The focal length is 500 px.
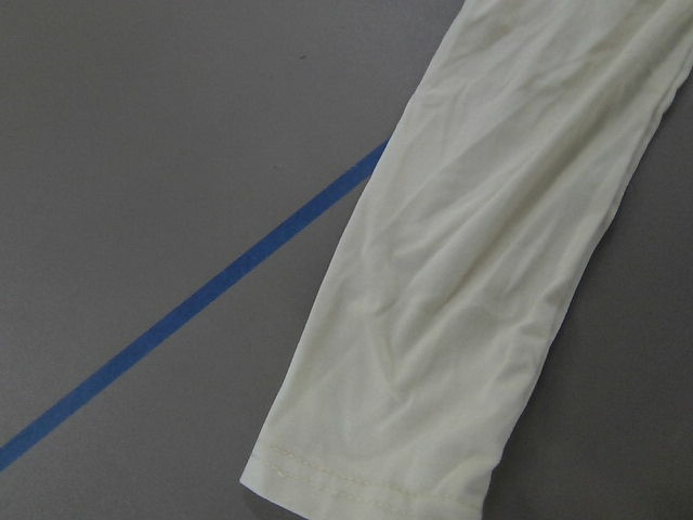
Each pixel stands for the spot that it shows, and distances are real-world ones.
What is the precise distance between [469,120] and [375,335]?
0.379 feet

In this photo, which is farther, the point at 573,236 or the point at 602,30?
the point at 602,30

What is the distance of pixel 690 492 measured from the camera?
182mm

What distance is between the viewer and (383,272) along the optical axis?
230 millimetres

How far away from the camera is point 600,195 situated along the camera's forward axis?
0.728 ft

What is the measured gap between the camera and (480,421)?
0.648 ft

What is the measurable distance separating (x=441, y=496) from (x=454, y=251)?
10.0 centimetres

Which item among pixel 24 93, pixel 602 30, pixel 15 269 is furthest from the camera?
pixel 24 93

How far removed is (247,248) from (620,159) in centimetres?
17.9

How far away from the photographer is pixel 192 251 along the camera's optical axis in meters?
0.256

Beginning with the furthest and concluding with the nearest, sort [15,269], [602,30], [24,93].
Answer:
[24,93]
[15,269]
[602,30]

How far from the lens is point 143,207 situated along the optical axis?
10.66 inches

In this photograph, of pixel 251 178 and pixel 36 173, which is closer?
pixel 251 178

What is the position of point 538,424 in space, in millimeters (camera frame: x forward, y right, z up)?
(200, 76, -64)

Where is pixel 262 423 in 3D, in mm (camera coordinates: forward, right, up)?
(221, -37, -70)

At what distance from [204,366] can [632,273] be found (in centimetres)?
19.3

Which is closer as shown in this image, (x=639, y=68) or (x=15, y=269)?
(x=639, y=68)

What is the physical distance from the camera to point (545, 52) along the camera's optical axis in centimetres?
25.3

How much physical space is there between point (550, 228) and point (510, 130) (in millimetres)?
53

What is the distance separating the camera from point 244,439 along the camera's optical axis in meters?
0.220

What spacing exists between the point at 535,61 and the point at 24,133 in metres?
0.297

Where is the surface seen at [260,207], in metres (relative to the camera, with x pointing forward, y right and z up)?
(0.257, -0.044, 0.028)

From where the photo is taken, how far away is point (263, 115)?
0.906 feet
